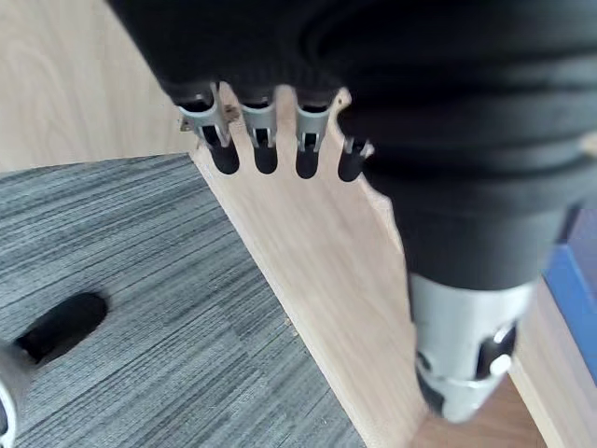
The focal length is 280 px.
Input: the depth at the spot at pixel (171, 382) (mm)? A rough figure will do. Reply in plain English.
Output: Approximately 508 millimeters.
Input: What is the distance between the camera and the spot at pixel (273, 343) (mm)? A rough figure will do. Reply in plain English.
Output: Roughly 616 millimeters.
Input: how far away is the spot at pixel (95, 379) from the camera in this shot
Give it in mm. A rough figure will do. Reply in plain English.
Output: Its depth is about 458 millimeters.
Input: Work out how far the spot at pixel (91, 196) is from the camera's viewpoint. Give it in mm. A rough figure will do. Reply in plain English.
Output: The depth is 512 millimeters.
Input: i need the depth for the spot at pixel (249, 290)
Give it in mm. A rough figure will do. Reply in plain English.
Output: Its depth is about 615 millimeters.
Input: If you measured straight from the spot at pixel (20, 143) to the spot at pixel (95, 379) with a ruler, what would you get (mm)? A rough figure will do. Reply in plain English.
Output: 368 millimeters or so.
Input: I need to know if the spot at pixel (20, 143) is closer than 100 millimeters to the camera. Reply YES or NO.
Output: NO
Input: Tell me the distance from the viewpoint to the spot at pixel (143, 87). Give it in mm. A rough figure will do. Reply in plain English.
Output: Depth: 348 millimeters.
